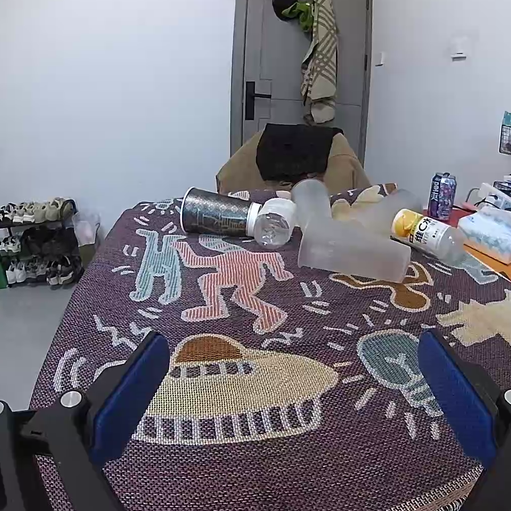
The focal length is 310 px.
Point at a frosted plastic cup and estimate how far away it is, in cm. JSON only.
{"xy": [341, 247], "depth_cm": 43.4}
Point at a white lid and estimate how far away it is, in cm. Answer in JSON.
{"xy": [254, 205], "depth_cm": 55.2}
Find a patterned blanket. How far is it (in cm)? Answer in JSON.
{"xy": [293, 421], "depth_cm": 23.2}
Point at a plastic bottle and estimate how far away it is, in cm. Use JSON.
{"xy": [429, 235], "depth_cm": 50.5}
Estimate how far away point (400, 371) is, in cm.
28.5
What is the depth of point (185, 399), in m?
0.241
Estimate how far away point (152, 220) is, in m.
0.584
